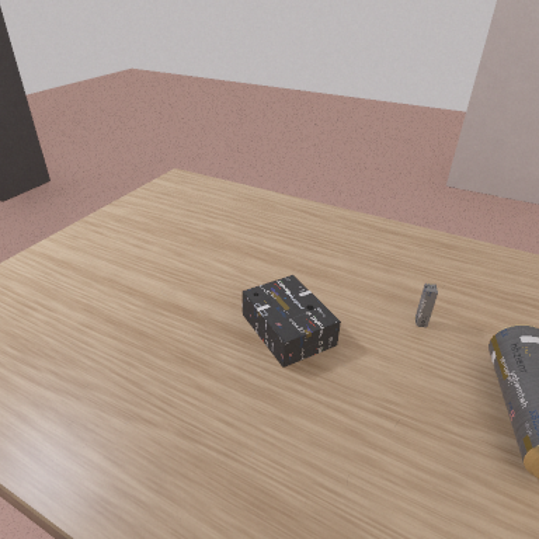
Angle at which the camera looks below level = 35 degrees
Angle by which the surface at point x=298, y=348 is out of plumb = 0 degrees
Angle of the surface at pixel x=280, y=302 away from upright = 90 degrees
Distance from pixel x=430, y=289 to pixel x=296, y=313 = 143mm
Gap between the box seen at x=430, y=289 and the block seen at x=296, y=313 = 97mm
